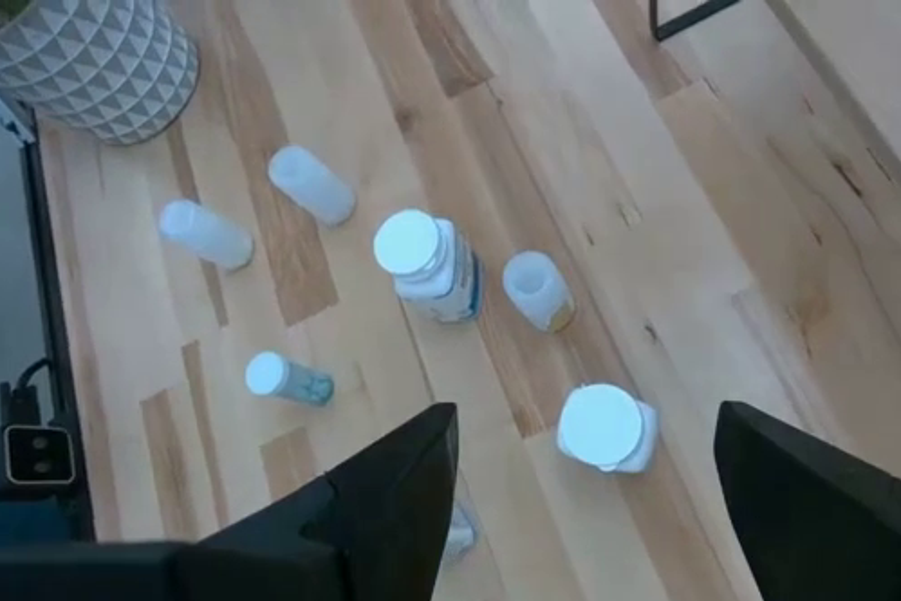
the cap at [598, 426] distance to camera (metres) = 0.282
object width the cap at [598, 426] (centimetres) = 4.0
